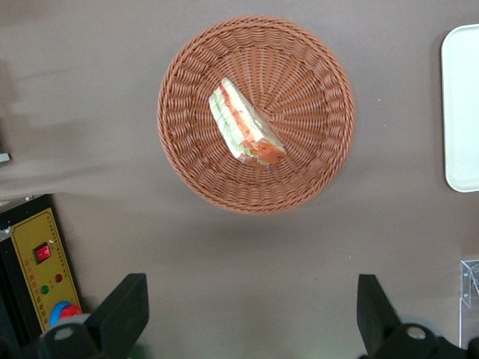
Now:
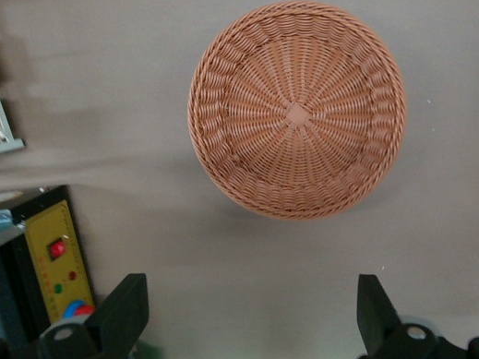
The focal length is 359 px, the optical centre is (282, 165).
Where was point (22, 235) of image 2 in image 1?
[9, 240]
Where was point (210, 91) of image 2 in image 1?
[178, 100]
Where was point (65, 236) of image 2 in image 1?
[51, 241]
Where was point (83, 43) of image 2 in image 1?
[61, 63]
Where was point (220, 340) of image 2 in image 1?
[202, 334]
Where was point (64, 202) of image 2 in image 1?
[48, 209]
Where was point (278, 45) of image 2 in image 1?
[237, 56]
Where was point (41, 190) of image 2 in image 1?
[27, 199]
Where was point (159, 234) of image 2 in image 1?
[139, 236]
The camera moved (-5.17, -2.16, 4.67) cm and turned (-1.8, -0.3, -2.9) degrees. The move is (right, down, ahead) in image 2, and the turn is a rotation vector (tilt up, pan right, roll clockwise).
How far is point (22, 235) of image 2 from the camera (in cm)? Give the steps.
In image 1: (9, 240)
Lens distortion: small
Corrected for the turn = (9, 240) rotated by (1.8, 0.3, 2.9) degrees = (10, 214)
Parallax in y = 214 - 235 = -21 px
Pixels from centre = 214 - 165 = 49 px
Depth = (focal length × move down - pixels from centre × move ahead) / parallax = (359 × (-2.16) - 49 × 4.67) / (-21) = (-775.44 - 228.83) / (-21) = -1004.27 / (-21) = 47.8 cm
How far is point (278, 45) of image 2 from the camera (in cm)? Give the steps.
In image 1: (237, 56)
Lens distortion: small
Corrected for the turn = (237, 56) rotated by (1.8, 0.3, 2.9) degrees = (244, 42)
Parallax in x = 244 - 278 = -34 px
Pixels from centre = 244 - 282 = -38 px
Depth = (focal length × move right - pixels from centre × move ahead) / parallax = (359 × (-5.17) - (-38) × 4.67) / (-34) = (-1856.03 - (-177.46)) / (-34) = -1678.57 / (-34) = 49.4 cm
